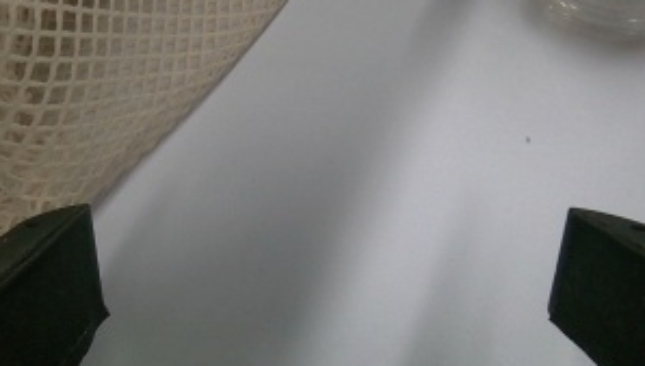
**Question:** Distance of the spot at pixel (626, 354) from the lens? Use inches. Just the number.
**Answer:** 3.1

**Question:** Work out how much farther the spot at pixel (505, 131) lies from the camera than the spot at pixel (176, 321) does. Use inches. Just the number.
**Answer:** 1.4

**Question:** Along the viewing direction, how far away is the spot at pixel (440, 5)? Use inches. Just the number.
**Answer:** 8.0

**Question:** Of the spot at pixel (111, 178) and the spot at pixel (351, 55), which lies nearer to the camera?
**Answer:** spot at pixel (111, 178)

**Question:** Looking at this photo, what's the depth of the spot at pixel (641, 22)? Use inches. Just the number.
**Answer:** 7.6

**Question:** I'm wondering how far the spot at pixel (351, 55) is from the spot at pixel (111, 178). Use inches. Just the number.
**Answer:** 4.0

